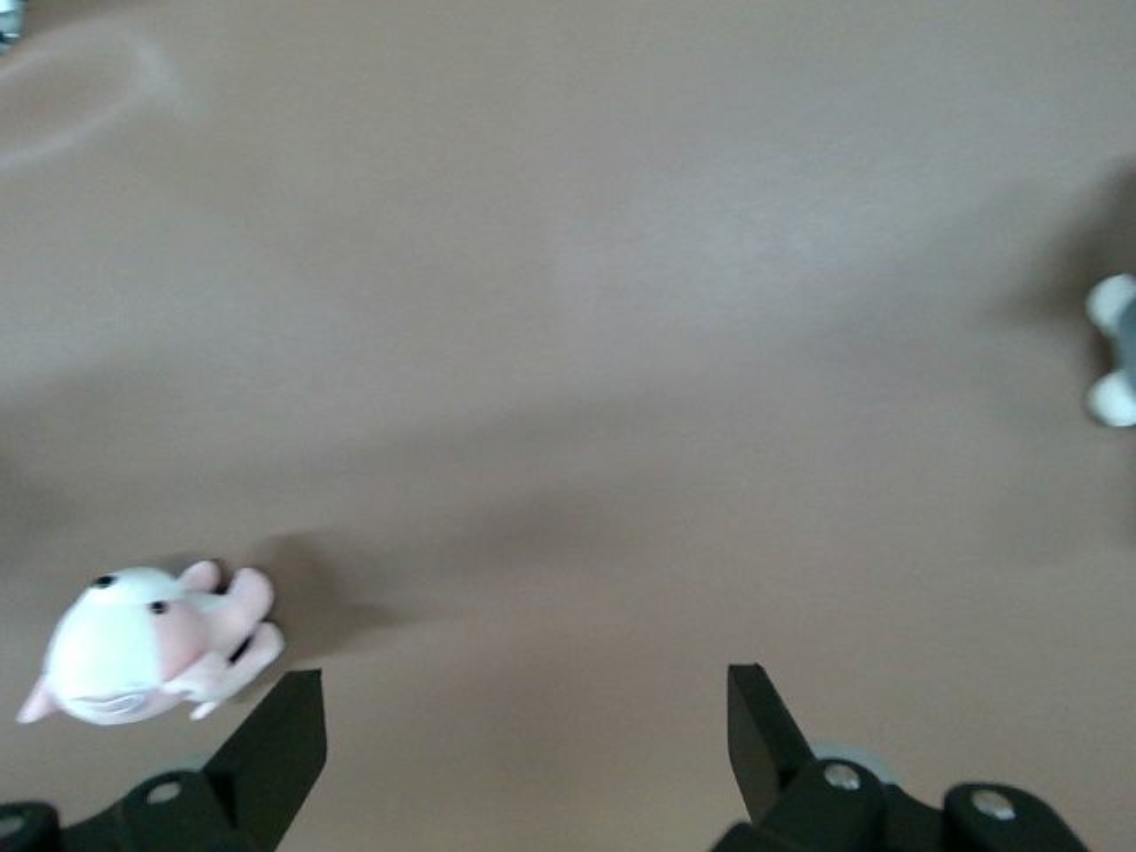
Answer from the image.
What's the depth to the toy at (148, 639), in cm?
49.8
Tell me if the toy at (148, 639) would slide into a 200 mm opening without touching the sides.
yes
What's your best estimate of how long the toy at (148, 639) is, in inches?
7.1
